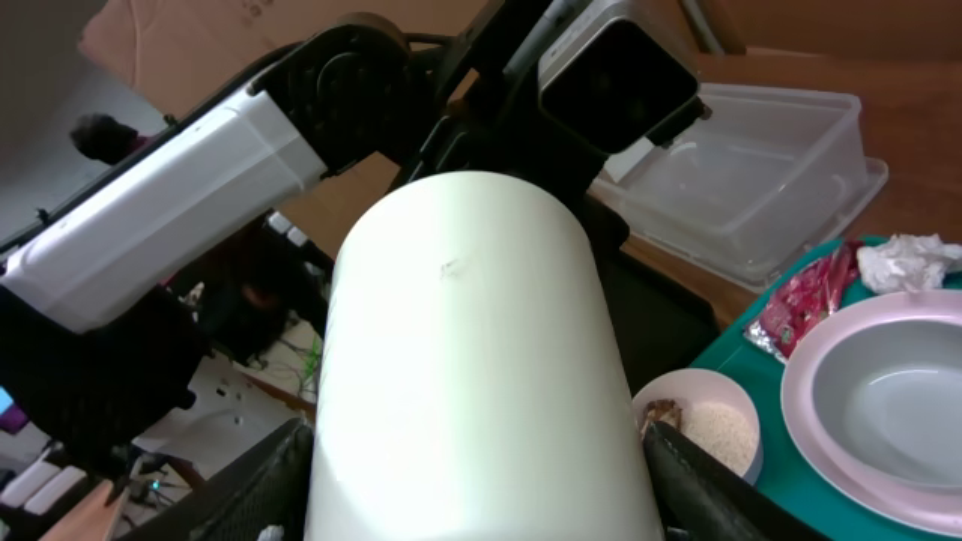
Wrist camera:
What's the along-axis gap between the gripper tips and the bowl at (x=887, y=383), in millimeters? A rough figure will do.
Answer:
234
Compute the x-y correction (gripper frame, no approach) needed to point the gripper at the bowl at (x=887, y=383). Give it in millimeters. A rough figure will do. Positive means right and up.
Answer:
317, -166
